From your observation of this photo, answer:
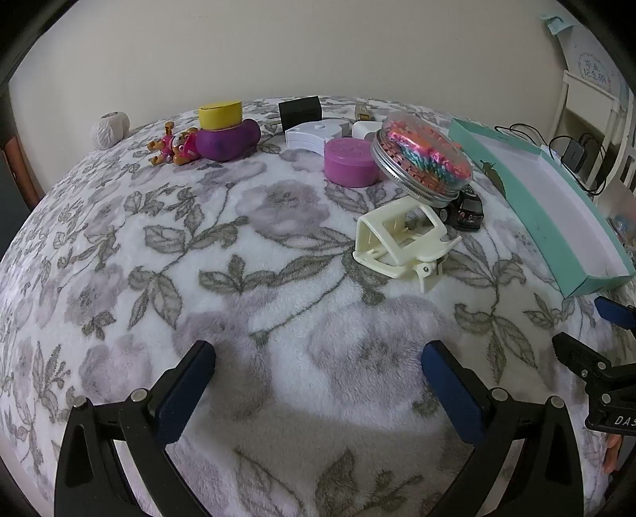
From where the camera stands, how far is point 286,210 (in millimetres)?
170

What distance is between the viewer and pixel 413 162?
0.392 ft

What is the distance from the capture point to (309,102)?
240 mm

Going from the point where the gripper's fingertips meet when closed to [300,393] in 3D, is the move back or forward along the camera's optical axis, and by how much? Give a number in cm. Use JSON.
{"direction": "back", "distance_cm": 3.3}

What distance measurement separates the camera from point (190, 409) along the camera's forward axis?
75 mm

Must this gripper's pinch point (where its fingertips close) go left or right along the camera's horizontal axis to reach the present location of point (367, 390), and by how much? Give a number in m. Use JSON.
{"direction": "right", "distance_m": 0.022}

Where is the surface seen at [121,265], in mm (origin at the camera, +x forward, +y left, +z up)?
(143, 149, 6)

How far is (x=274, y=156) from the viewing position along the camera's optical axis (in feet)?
0.735

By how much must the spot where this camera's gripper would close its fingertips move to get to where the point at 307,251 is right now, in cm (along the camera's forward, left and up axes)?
(1.6, 0.5, 4.8)

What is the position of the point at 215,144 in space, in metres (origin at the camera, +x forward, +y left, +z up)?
(0.201, 0.100, 0.126)

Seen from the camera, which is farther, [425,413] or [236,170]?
[236,170]

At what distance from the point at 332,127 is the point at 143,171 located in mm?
247

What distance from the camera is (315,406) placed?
0.093 meters

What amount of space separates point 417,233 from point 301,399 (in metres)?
0.126

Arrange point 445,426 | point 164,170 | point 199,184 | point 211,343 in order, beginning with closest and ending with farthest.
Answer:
point 445,426 < point 211,343 < point 199,184 < point 164,170

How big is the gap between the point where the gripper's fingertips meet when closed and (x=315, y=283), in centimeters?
2.9

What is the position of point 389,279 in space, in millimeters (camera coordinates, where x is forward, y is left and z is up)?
(133, -40, -4)

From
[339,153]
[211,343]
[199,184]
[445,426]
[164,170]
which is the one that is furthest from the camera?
[164,170]

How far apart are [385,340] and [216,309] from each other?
0.088 meters

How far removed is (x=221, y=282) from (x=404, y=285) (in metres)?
0.104

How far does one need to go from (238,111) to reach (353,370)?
244 millimetres

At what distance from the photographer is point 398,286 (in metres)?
0.130

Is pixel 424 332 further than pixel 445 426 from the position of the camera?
Yes

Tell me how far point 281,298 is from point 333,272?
32 mm

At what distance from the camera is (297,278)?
13.4cm

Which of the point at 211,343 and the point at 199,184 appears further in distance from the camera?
the point at 199,184

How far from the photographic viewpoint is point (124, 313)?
0.119 metres
